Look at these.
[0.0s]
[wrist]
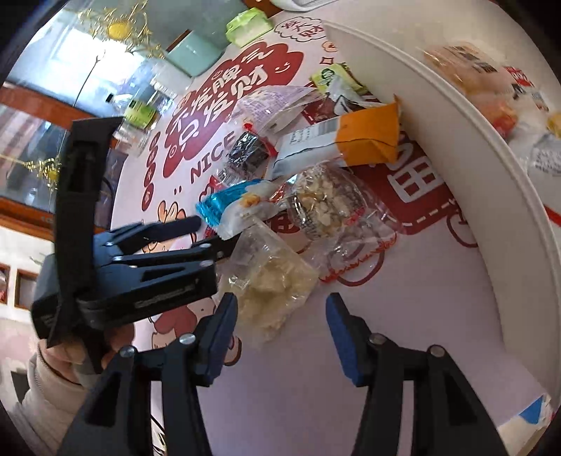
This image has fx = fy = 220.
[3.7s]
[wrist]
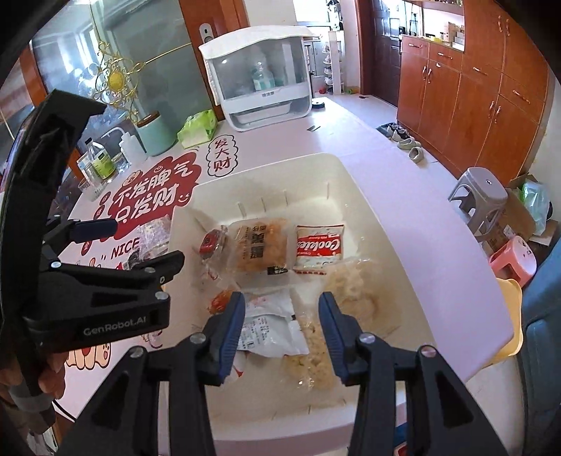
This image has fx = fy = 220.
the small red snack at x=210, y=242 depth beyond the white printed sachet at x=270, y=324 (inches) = 2.9
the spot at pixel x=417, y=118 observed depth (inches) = 56.5
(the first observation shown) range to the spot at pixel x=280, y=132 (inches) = 8.2
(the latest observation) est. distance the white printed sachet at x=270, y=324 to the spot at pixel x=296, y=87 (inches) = 21.9
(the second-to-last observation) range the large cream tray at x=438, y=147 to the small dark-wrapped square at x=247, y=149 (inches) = 6.8
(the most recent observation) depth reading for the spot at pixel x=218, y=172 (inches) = 17.9
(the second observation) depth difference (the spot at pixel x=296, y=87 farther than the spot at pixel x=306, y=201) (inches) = 4.5
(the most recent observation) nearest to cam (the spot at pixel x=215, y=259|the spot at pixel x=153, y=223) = spot at pixel x=215, y=259
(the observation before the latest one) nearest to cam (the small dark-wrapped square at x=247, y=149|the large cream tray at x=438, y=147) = large cream tray
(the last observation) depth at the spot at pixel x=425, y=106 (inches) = 49.5
